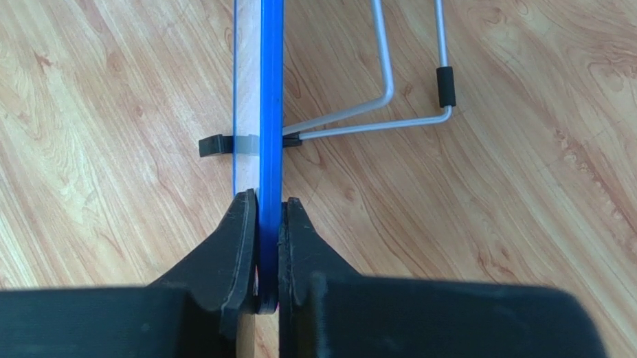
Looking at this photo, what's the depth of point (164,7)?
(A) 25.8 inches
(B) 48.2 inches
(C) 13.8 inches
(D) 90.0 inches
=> C
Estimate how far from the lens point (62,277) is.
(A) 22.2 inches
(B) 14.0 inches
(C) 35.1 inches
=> B
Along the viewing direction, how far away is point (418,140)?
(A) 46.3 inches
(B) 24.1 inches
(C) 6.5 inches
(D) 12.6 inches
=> D
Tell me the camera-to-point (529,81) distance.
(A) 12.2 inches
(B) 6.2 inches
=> A
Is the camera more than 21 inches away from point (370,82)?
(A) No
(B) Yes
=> A
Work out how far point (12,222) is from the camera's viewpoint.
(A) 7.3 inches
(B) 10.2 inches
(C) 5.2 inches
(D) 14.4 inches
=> D
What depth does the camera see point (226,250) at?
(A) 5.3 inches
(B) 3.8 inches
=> B
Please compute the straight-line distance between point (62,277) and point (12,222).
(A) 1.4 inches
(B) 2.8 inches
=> B
